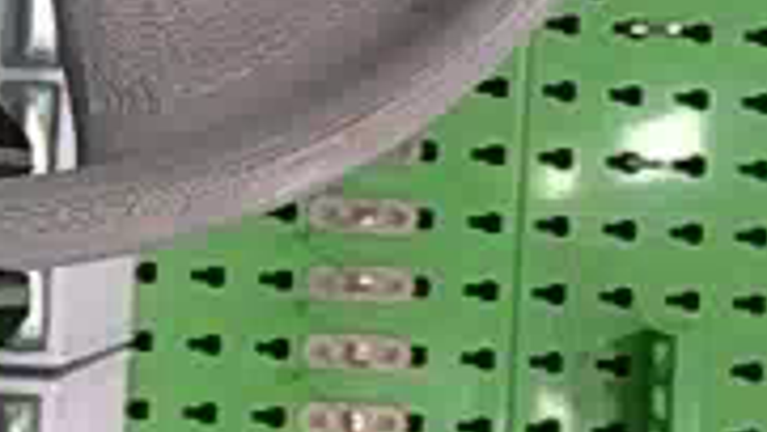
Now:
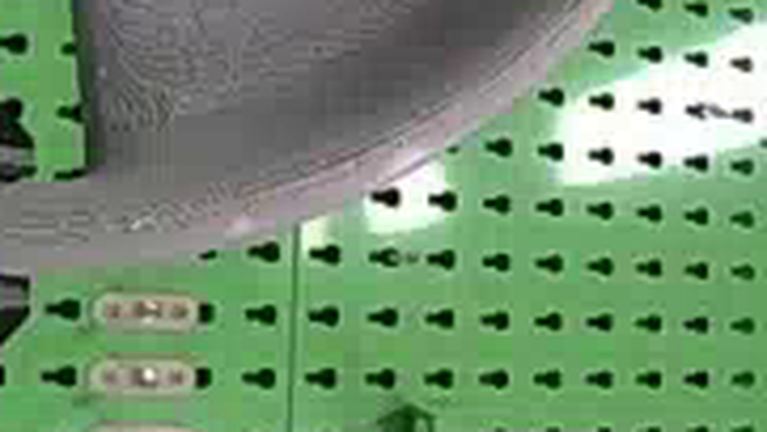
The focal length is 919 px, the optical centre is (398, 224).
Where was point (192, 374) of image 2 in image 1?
[411, 284]
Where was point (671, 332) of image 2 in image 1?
out of view
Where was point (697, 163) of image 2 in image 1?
out of view
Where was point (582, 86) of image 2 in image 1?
out of view
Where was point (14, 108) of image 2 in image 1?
hidden
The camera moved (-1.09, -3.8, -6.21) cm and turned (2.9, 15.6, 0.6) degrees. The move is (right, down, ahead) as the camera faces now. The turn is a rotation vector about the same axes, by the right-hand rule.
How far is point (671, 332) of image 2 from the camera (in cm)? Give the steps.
Match in image 1: out of view, so can't triangulate
Estimated depth ≈ 81.8 cm
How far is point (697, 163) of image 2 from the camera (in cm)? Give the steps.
Match in image 1: out of view, so can't triangulate
Estimated depth ≈ 84.5 cm
